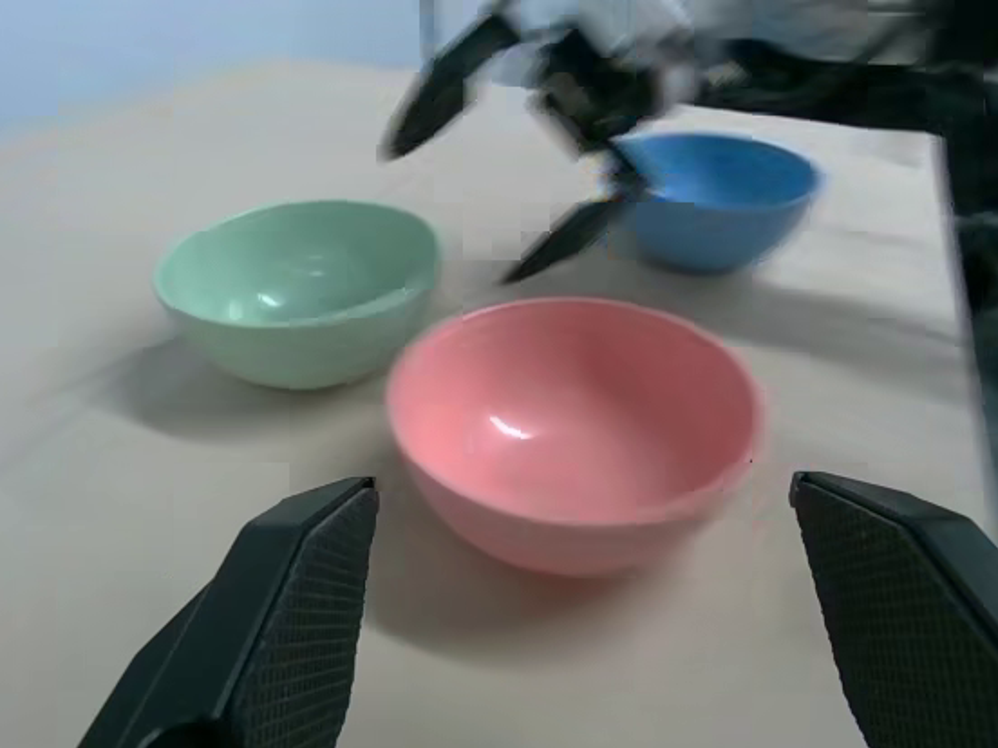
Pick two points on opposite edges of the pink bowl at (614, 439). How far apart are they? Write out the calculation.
Actual size ≈ 12.2 cm
Endpoints: (391, 426), (757, 448)
Size in pixels = √((757 - 391)² + (448 - 426)²) = 367 px
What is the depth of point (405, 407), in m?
0.26
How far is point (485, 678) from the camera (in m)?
0.21
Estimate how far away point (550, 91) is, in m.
0.32
